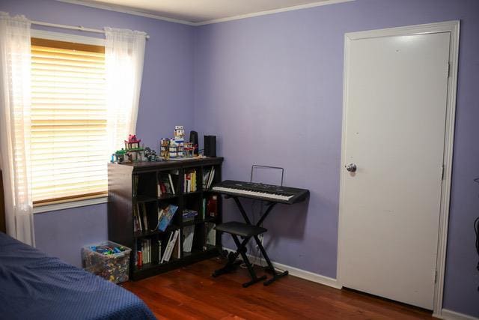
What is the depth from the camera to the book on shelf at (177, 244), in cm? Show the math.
Edge pixels: (178, 229), (176, 258)
Actual size across the line of sight ≈ 28.4 cm
Size in the image = √((178 - 176)² + (258 - 229)²) = 29 px
Focal length ≈ 430 px
Distance from the camera = focal length × actual size / size in the image = 430 × 28.4 / 29 = 421.1 cm
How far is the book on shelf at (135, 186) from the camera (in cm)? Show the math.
Edge pixels: (136, 174), (135, 196)
Actual size across the line of sight ≈ 18.9 cm
Size in the image = √((136 - 135)² + (196 - 174)²) = 22 px
Distance from the camera = focal length × actual size / size in the image = 430 × 18.9 / 22 = 369.4 cm
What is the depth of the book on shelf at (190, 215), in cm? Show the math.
Edge pixels: (182, 215), (197, 215)
Actual size across the line of sight ≈ 15.1 cm
Size in the image = 197 - 182 = 15 px
Distance from the camera = focal length × actual size / size in the image = 430 × 15.1 / 15 = 432.9 cm
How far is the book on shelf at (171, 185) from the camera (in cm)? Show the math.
Edge pixels: (168, 173), (174, 194)
Actual size across the line of sight ≈ 20.7 cm
Size in the image = √((174 - 168)² + (194 - 173)²) = 22 px
Distance from the camera = focal length × actual size / size in the image = 430 × 20.7 / 22 = 404.6 cm
